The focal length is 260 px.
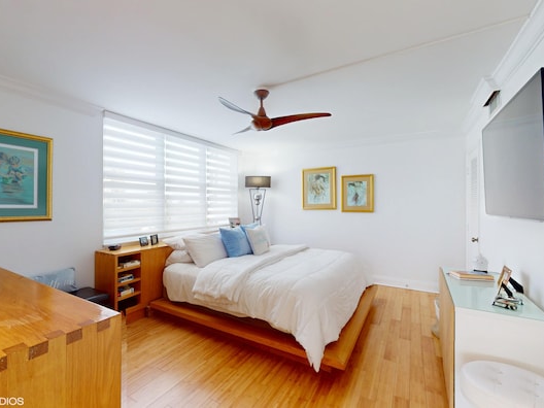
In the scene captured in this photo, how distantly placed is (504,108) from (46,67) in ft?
11.0

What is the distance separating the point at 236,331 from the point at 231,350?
0.19 m

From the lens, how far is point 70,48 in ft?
6.07

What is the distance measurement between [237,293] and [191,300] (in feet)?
2.47

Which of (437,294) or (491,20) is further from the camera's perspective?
(437,294)

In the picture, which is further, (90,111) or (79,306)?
(90,111)

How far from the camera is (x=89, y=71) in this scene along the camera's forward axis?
2.16 metres

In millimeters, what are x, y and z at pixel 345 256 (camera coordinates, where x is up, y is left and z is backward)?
(-650, -920, -3303)

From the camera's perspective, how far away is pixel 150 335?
269 centimetres

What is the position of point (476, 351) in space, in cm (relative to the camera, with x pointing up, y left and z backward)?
(-79, -109, -142)

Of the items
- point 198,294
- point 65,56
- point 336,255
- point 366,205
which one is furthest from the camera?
point 366,205

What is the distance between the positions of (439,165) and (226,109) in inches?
125

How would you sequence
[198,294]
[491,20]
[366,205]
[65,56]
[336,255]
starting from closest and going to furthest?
[491,20], [65,56], [198,294], [336,255], [366,205]

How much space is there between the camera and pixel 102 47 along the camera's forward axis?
6.02 ft

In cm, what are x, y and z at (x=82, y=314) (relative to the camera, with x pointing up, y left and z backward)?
(-31, 52, -73)

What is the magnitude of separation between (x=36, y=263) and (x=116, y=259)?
663 mm

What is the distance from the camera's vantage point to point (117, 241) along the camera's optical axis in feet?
10.6

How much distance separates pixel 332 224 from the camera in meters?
4.72

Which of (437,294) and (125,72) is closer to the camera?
(125,72)

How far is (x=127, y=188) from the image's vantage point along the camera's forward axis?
337 centimetres

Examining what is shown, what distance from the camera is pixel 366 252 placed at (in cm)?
441

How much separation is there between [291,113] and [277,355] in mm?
2525

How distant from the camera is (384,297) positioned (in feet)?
12.3
